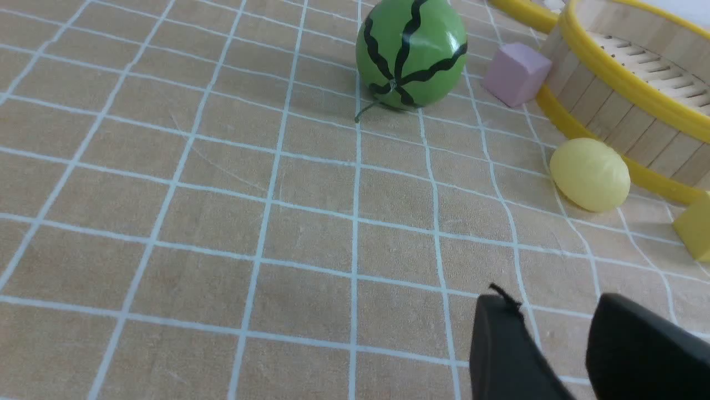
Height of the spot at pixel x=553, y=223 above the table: 0 millimeters
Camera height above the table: 190 millimeters
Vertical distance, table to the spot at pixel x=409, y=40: 56 millimeters
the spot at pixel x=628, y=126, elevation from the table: 32 millimeters
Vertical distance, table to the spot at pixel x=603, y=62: 59 millimeters
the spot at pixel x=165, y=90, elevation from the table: 0 millimeters
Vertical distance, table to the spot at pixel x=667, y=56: 30 millimeters
